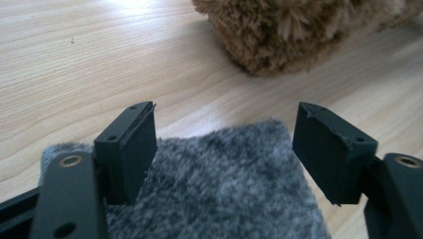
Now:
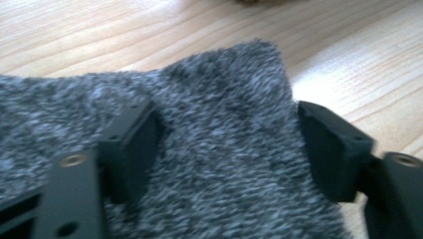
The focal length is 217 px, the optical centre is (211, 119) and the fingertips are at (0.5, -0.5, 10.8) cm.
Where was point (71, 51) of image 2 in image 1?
[112, 112]
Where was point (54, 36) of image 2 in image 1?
[96, 97]
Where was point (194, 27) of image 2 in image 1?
[214, 94]
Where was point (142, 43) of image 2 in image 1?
[173, 107]
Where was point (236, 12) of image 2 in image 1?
[246, 83]
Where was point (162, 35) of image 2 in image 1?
[189, 100]
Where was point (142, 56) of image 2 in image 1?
[174, 119]
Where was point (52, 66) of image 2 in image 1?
[97, 125]
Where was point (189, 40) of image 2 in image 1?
[211, 106]
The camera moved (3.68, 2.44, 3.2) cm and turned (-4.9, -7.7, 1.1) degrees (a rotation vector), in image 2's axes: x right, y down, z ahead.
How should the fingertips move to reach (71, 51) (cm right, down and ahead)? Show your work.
In image 1: (112, 112)
Lens distortion: small
Corrected for the turn = (112, 112) rotated by (4.9, 7.7, -1.1) degrees = (145, 96)
Parallax in x = 145 - 71 = 74 px
Pixels from centre = 145 - 211 = -66 px
Depth = (focal length * move right - pixels from centre * move ahead) / parallax = (217 * 3.68 - (-66) * 3.2) / 74 = (798.56 - (-211.2)) / 74 = 1009.76 / 74 = 13.6 cm
Right of the camera = (x - centre x) * depth / focal length = (71 - 211) * 13.6 / 217 = -8.8 cm
Down from the camera = (y - centre y) * depth / focal length = (51 - 119) * 13.6 / 217 = -4.3 cm
Offset = (right, down, depth) - fingertips = (-8.8, -4.3, 13.6) - (0.5, -0.5, 10.8) = (-9.3, -3.8, 2.8) cm
Between the fingers? no
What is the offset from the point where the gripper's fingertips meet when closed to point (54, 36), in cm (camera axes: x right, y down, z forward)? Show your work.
In image 1: (96, 97)
Lens distortion: small
Corrected for the turn = (96, 97) rotated by (4.9, 7.7, -1.1) degrees = (129, 82)
Parallax in x = 129 - 54 = 75 px
Pixels from centre = 129 - 211 = -82 px
Depth = (focal length * move right - pixels from centre * move ahead) / parallax = (217 * 3.68 - (-82) * 3.2) / 75 = (798.56 - (-262.4)) / 75 = 1060.96 / 75 = 14.1 cm
Right of the camera = (x - centre x) * depth / focal length = (54 - 211) * 14.1 / 217 = -10.2 cm
Down from the camera = (y - centre y) * depth / focal length = (36 - 119) * 14.1 / 217 = -5.4 cm
Offset = (right, down, depth) - fingertips = (-10.2, -5.4, 14.1) - (0.5, -0.5, 10.8) = (-10.7, -4.9, 3.3) cm
Between the fingers? no
